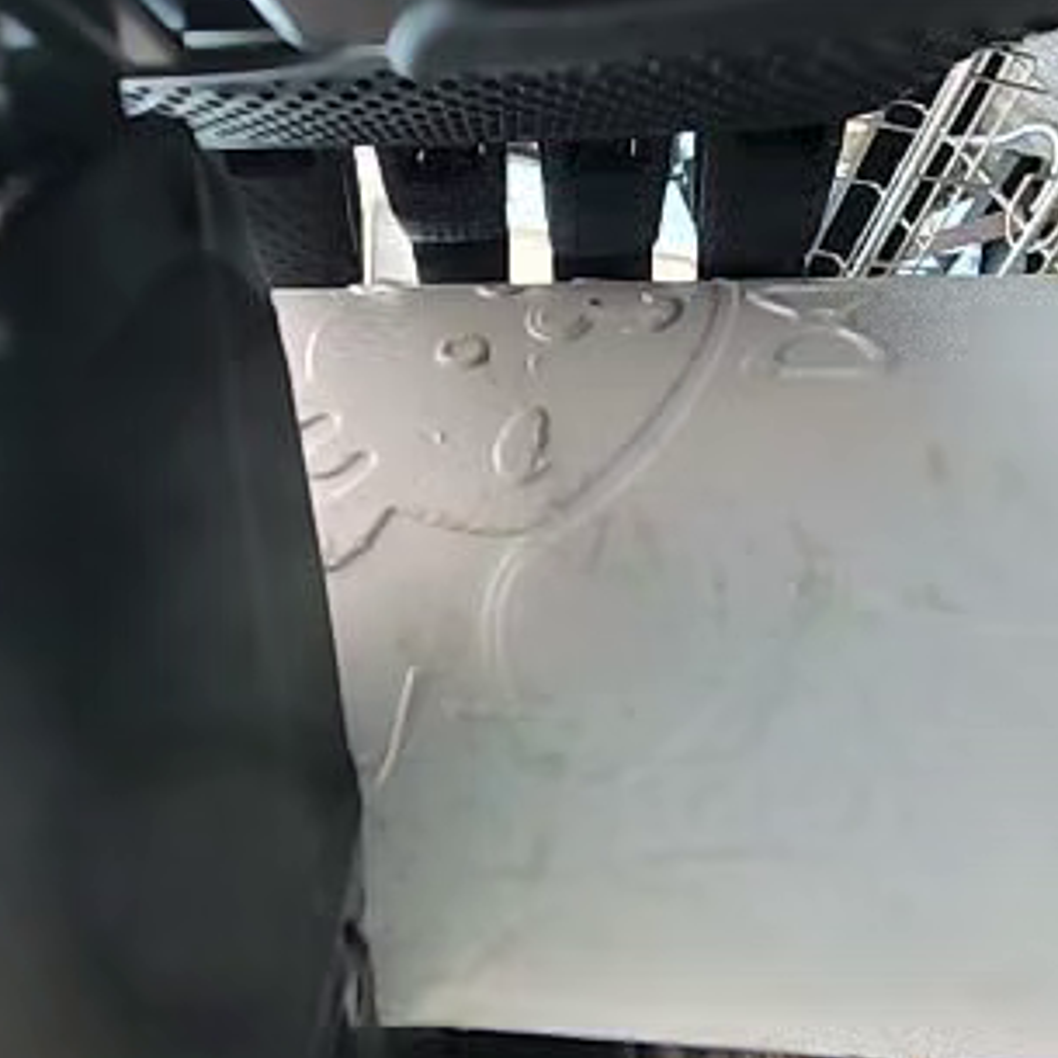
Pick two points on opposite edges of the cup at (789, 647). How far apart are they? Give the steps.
Physical size ≈ 6.1 cm
Opposite edges: (787, 290), (792, 1053)
Size in pixels = sqrt((792 - 787)^2 + (1053 - 290)^2) = 763 px
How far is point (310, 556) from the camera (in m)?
0.065
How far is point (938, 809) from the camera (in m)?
0.070
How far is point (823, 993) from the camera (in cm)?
7.6
